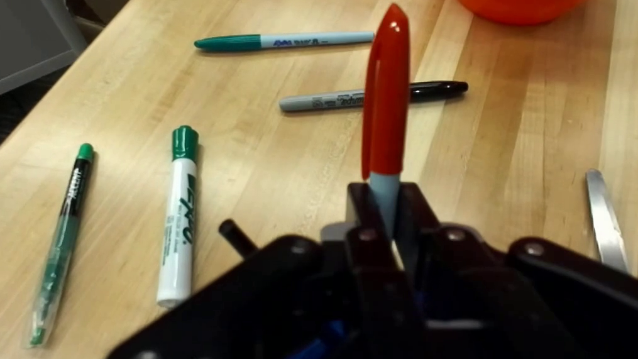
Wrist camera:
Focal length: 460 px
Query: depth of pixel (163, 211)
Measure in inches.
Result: 11.8 inches
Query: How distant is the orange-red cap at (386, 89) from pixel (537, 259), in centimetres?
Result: 6.4 centimetres
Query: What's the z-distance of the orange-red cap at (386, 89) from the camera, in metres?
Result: 0.144 metres
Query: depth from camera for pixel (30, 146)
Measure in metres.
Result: 0.324 metres
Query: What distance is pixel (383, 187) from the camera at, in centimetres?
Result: 15.7 centimetres
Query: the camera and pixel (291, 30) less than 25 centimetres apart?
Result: no
